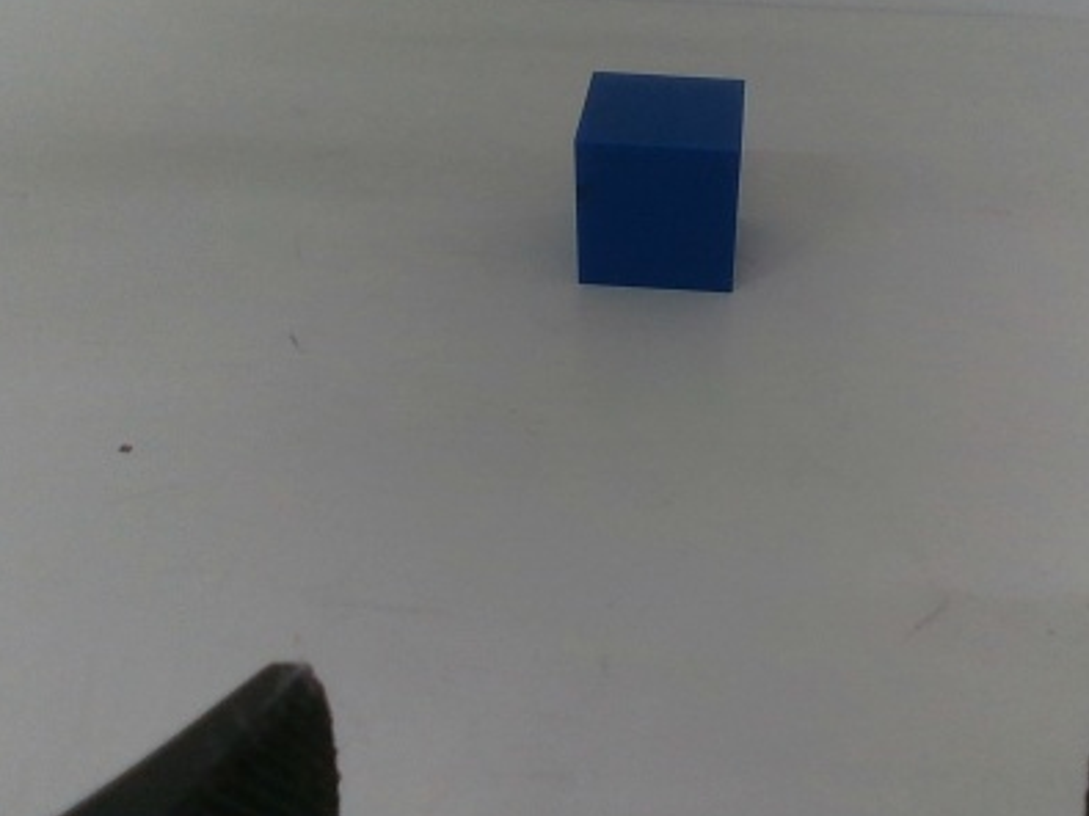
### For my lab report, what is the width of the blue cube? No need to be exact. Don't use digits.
Two inches.

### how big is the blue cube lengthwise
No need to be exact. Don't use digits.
Three inches.

